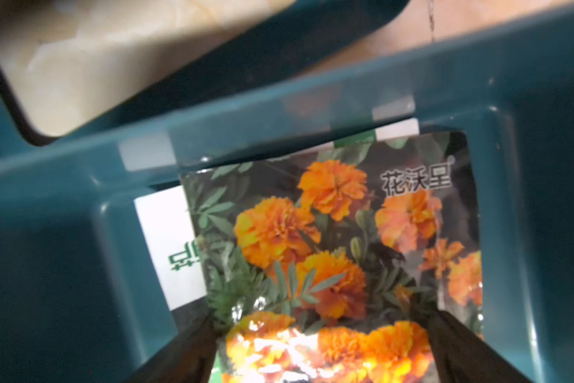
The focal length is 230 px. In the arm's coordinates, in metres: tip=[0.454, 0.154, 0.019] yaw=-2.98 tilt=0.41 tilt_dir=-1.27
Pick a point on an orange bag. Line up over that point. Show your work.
Orange bag: pixel (327, 247)
Spot straight below the gripper: (320, 332)
Error right in the image ≈ 0.002 m
Error up in the image ≈ 0.033 m
Image right, in the arm's axes = (cos(yaw), sin(yaw)) = (cos(-2.98), sin(-2.98)) = (-0.987, -0.161)
Image up, in the arm's axes = (-sin(yaw), cos(yaw)) = (0.161, -0.987)
Move = error right × image right + error up × image up = 0.002 × (-0.987, -0.161) + 0.033 × (0.161, -0.987) = (0.003, -0.033) m
Target = tip + move = (0.454, 0.154) + (0.003, -0.033) = (0.457, 0.121) m
Length of the move = √(0.003² + (-0.033)²) = 0.033 m
Lined up before the move (within 0.02 m)? 0.033 ≥ 0.02, so no
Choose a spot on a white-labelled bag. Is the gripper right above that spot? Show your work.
White-labelled bag: pixel (168, 241)
Spot straight below the gripper: (320, 332)
Error right in the image ≈ -0.065 m
Error up in the image ≈ 0.035 m
Image right, in the arm's axes = (cos(yaw), sin(yaw)) = (cos(-2.98), sin(-2.98)) = (-0.987, -0.161)
Image up, in the arm's axes = (-sin(yaw), cos(yaw)) = (0.161, -0.987)
Move = error right × image right + error up × image up = -0.065 × (-0.987, -0.161) + 0.035 × (0.161, -0.987) = (0.070, -0.024) m
Target = tip + move = (0.454, 0.154) + (0.070, -0.024) = (0.524, 0.130) m
Length of the move = √(0.070² + (-0.024)²) = 0.074 m
Lined up (within 0.02 m)? 0.074 ≥ 0.02, so no
